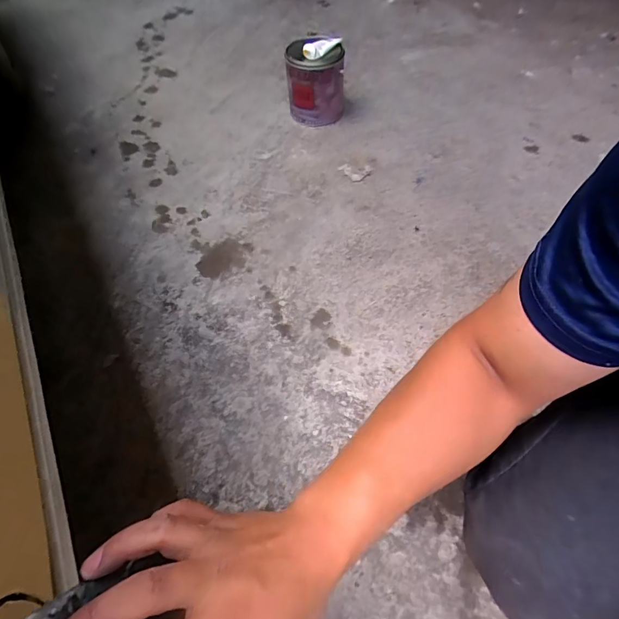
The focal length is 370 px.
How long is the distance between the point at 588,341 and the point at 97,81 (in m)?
1.545

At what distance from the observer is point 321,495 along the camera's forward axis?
0.273m

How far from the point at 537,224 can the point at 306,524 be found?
0.865 meters

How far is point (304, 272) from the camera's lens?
80.9 cm

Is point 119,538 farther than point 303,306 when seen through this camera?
No

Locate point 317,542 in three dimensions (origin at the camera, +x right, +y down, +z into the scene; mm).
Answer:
(6, 156, 250)

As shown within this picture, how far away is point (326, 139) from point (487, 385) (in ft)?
2.899

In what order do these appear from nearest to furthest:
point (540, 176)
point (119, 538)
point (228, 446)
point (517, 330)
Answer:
point (119, 538), point (517, 330), point (228, 446), point (540, 176)

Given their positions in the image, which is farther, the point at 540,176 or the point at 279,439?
the point at 540,176

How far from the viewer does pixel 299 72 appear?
960 millimetres

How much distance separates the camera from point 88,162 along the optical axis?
104.5 centimetres

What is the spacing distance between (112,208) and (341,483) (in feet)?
3.004

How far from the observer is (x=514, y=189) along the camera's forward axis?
938mm

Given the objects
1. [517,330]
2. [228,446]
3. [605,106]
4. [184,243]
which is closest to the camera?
[517,330]

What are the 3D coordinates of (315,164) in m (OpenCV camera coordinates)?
(0.016, -0.372, 0.959)

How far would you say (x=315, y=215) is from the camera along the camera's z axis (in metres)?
0.872

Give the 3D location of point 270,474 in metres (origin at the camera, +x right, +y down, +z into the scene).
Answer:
(-0.063, 0.266, 0.601)

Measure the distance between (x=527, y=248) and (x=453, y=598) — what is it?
67.5cm

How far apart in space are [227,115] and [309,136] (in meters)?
0.246

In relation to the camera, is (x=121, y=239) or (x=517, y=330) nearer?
(x=517, y=330)

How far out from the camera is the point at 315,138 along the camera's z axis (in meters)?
1.018

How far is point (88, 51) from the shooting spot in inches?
49.73

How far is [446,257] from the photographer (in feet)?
2.671
